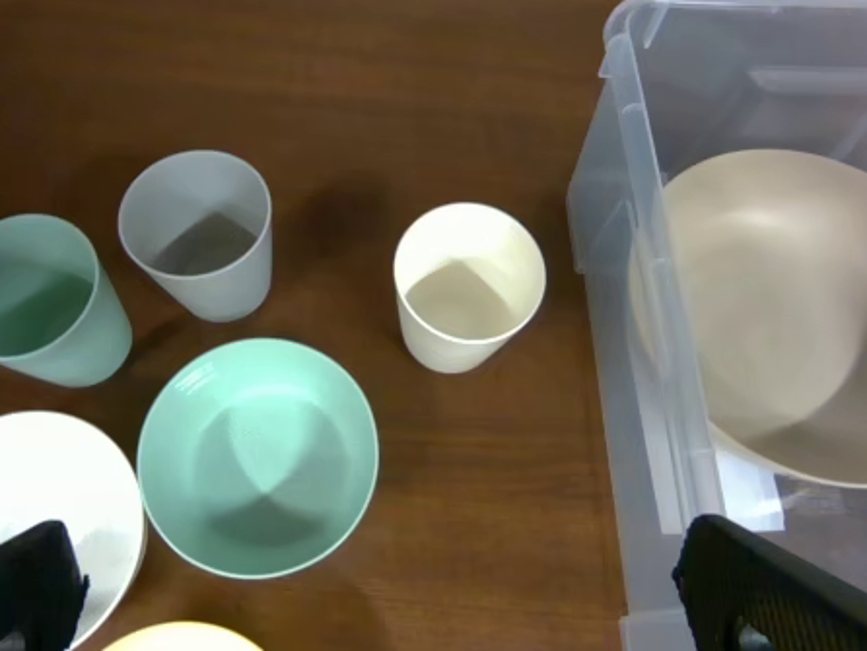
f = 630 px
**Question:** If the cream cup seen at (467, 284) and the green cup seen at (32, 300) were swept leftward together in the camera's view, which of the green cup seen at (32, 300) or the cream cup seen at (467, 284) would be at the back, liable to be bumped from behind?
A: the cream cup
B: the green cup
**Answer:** A

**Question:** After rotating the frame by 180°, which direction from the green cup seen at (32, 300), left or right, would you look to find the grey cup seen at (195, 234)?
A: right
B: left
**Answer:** B

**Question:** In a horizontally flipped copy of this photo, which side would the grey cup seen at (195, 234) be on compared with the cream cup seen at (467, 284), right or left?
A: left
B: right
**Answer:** B

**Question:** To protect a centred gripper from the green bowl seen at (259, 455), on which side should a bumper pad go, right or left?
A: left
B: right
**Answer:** A

